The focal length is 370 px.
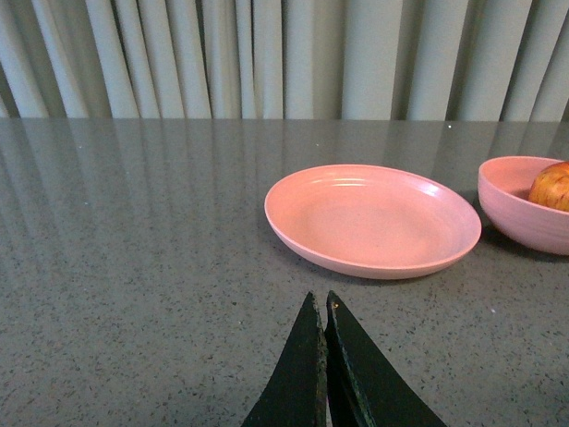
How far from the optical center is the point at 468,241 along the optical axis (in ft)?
0.98

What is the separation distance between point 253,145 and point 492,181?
341 millimetres

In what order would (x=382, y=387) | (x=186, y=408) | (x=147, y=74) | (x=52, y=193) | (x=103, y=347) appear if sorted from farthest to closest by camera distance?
(x=147, y=74), (x=52, y=193), (x=103, y=347), (x=186, y=408), (x=382, y=387)

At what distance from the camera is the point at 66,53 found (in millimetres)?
662

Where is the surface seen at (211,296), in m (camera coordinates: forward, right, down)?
(0.273, -0.054, 0.062)

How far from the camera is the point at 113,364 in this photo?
8.62 inches

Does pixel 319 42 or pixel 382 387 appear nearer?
pixel 382 387

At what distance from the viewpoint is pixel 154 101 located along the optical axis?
70.4cm

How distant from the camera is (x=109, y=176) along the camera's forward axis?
18.47 inches

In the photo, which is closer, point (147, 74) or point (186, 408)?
point (186, 408)

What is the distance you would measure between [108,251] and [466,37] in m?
0.69

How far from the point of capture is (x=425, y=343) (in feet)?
0.77

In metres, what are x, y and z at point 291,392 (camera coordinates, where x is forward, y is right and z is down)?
(0.064, 0.001, 0.031)

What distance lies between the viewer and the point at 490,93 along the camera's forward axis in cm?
69.3

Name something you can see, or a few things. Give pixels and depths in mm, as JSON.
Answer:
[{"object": "plate", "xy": [373, 219], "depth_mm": 366}, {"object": "apple", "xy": [556, 185], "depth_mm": 324}]

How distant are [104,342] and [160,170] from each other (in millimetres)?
296

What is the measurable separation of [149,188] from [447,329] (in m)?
0.35

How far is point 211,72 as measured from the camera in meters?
0.68
